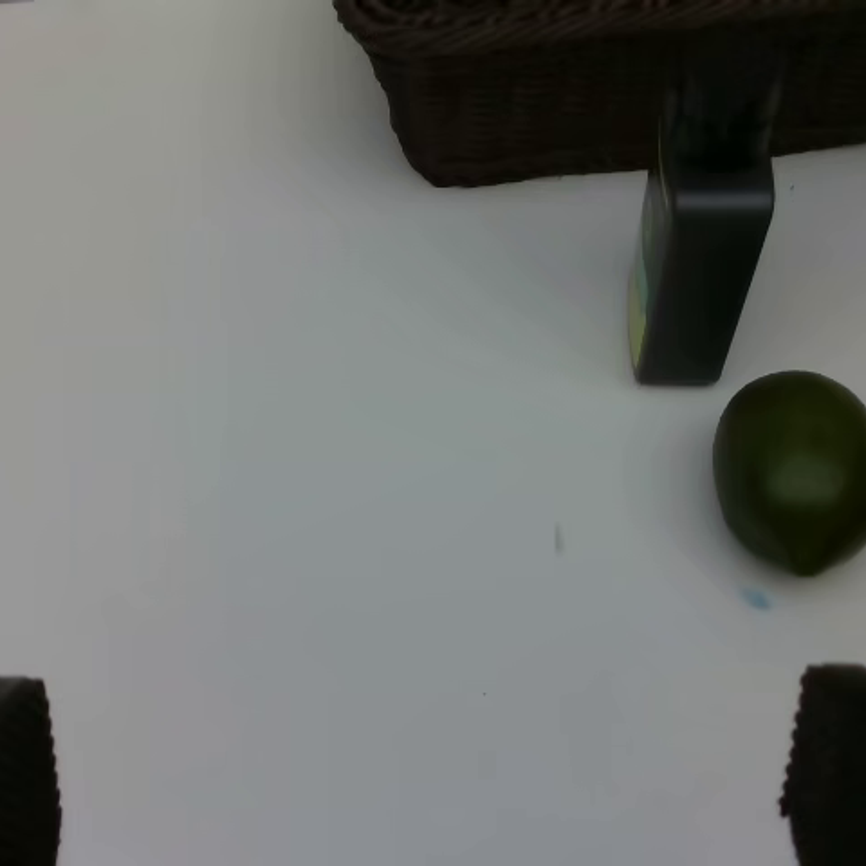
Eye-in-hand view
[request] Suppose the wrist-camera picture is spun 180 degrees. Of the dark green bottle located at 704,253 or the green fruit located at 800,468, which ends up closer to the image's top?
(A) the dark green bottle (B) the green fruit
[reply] (B)
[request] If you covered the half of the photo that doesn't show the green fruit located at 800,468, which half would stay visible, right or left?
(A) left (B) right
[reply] (B)
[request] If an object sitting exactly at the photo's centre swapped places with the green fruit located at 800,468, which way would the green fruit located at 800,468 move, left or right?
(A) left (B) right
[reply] (A)
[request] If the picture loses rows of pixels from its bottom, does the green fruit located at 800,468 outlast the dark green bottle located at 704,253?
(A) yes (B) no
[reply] (B)
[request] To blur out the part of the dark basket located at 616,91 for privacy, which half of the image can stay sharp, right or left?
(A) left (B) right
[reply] (A)
